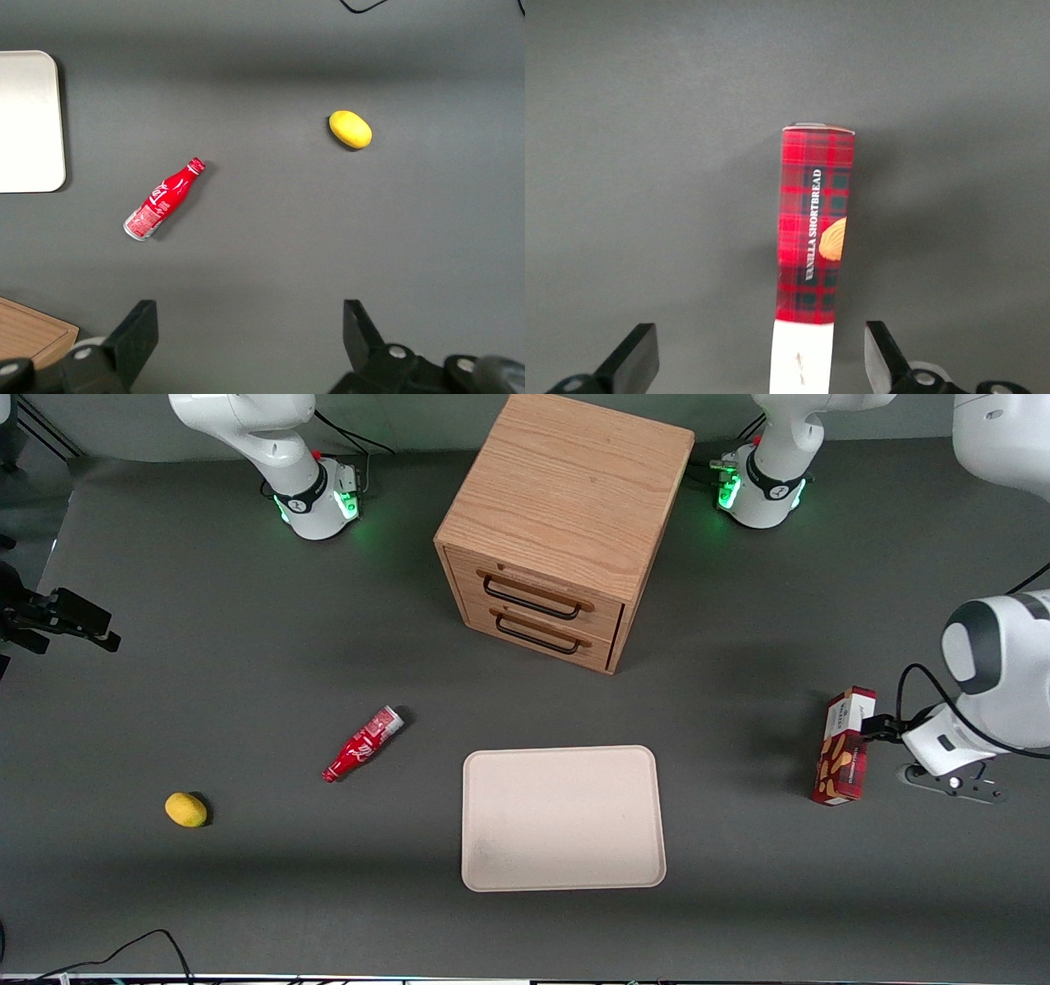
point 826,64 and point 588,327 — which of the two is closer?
point 826,64

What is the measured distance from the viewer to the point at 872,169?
304 millimetres

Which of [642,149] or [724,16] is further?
[642,149]

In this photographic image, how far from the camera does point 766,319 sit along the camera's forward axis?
1.118 ft

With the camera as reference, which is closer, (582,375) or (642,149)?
(582,375)

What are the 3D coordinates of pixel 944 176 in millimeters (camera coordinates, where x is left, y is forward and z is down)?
(-132, 303, -17)

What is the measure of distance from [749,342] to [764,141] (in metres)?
0.20

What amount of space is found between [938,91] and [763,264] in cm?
20.9

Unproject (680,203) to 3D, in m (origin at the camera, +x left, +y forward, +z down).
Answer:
(0.096, 0.319, 0.006)

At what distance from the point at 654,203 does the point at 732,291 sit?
109 mm

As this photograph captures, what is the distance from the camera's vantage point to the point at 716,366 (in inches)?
13.99

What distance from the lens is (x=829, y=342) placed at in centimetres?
22.9

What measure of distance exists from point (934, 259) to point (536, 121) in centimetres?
37.1

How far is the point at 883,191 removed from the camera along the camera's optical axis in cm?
30.8

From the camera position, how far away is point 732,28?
0.28 metres

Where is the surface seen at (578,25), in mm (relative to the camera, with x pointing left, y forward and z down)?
(169, 290, -138)

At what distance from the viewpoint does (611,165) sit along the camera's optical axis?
0.31 metres

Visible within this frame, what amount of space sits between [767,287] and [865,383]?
0.468 feet

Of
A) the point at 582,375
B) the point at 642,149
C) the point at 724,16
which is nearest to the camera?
the point at 582,375

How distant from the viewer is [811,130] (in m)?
0.20

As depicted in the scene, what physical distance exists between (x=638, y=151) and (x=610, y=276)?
12.6 centimetres

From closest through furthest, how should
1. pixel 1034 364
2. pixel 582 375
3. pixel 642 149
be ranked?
pixel 582 375
pixel 642 149
pixel 1034 364

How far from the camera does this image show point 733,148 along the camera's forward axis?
12.05 inches
